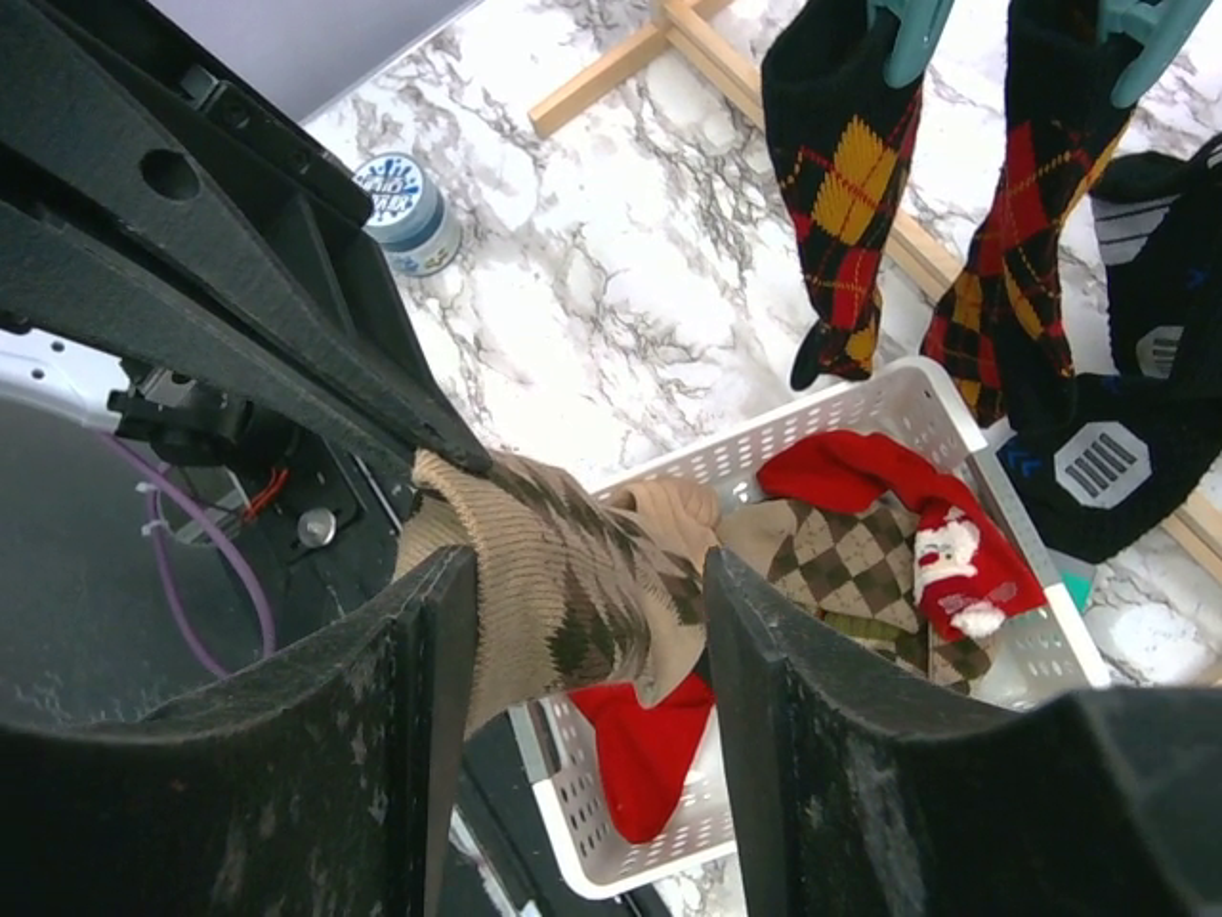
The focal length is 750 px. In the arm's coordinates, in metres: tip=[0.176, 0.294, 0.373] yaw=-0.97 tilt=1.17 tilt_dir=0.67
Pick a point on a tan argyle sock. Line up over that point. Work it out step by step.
Tan argyle sock: at (592, 600)
Spot straight below the gripper: (623, 590)
Gap right in the image: about -0.006 m
Gap up in the image: about -0.003 m
Image right, in the arm's axes = (cos(yaw), sin(yaw)) = (cos(-0.97), sin(-0.97)) = (0.565, -0.825)
Image up, in the arm's axes = (-sin(yaw), cos(yaw)) = (0.825, 0.565)
Move = gap right * image right + gap up * image up = -0.006 * (0.565, -0.825) + (-0.003) * (0.825, 0.565) = (-0.006, 0.003) m
New position = tip + move = (0.176, 0.294) + (-0.006, 0.003) = (0.170, 0.297) m
Length of the move = sqrt((-0.006)^2 + 0.003^2) = 0.007 m
Lined up already (within 0.02 m)? 0.007 < 0.02, so yes
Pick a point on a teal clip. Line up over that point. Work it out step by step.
Teal clip: at (1159, 29)
Spot straight below the gripper: (623, 590)
Gap right in the image: about 0.136 m
Gap up in the image: about 0.124 m
Image right, in the arm's axes = (cos(yaw), sin(yaw)) = (cos(-0.97), sin(-0.97)) = (0.565, -0.825)
Image up, in the arm's axes = (-sin(yaw), cos(yaw)) = (0.825, 0.565)
Move = gap right * image right + gap up * image up = 0.136 * (0.565, -0.825) + 0.124 * (0.825, 0.565) = (0.179, -0.042) m
New position = tip + move = (0.176, 0.294) + (0.179, -0.042) = (0.355, 0.252) m
Length of the move = sqrt(0.179^2 + (-0.042)^2) = 0.184 m
Lined up already (within 0.02 m)? 0.184 >= 0.02, so no
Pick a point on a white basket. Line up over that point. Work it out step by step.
White basket: at (909, 402)
Spot straight below the gripper: (623, 590)
Gap right in the image: about 0.138 m
Gap up in the image: about 0.144 m
Image right, in the arm's axes = (cos(yaw), sin(yaw)) = (cos(-0.97), sin(-0.97)) = (0.565, -0.825)
Image up, in the arm's axes = (-sin(yaw), cos(yaw)) = (0.825, 0.565)
Move = gap right * image right + gap up * image up = 0.138 * (0.565, -0.825) + 0.144 * (0.825, 0.565) = (0.197, -0.032) m
New position = tip + move = (0.176, 0.294) + (0.197, -0.032) = (0.373, 0.262) m
Length of the move = sqrt(0.197^2 + (-0.032)^2) = 0.200 m
Lined up already (within 0.02 m)? 0.200 >= 0.02, so no
